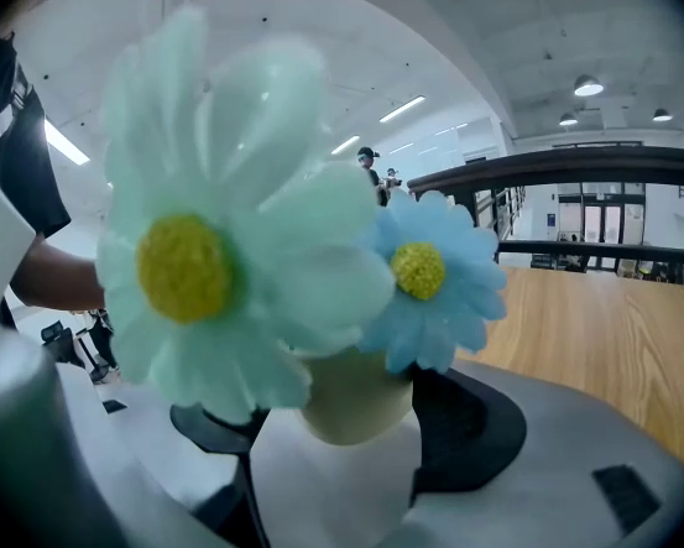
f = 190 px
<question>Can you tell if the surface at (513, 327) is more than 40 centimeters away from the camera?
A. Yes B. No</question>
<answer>B</answer>
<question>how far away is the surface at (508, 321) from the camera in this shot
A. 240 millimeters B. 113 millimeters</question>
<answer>A</answer>
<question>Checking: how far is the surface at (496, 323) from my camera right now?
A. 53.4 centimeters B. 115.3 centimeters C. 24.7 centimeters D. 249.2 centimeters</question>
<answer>C</answer>
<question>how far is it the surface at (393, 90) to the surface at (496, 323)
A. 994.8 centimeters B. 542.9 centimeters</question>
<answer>B</answer>
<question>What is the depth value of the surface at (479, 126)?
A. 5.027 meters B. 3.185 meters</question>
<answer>B</answer>
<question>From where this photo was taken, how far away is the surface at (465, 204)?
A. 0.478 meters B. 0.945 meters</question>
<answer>A</answer>
